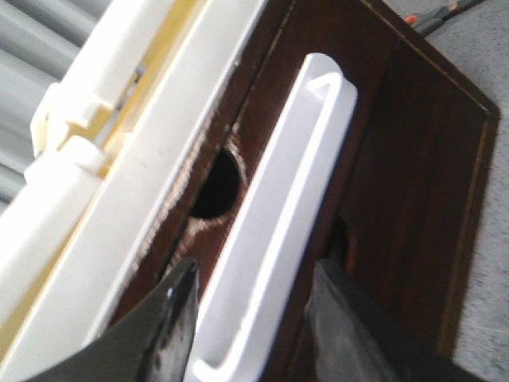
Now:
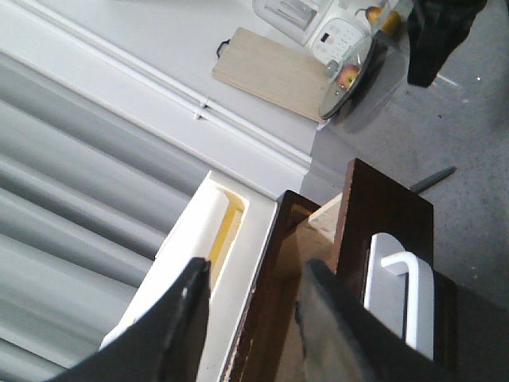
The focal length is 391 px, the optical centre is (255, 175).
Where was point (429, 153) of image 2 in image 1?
out of view
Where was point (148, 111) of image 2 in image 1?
out of view
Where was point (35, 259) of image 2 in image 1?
out of view
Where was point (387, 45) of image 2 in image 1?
out of view
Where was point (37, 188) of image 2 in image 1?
out of view
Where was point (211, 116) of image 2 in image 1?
out of view
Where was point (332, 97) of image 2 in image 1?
out of view
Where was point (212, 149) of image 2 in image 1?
out of view
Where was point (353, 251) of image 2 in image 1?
moved
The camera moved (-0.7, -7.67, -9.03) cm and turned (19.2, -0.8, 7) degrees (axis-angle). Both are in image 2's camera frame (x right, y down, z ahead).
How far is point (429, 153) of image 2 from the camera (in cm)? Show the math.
In image 1: out of view, so can't triangulate
Depth by eye ≈ 57.8 cm
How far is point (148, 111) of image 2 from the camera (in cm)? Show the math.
In image 1: out of view, so can't triangulate
Depth by eye ≈ 102.1 cm
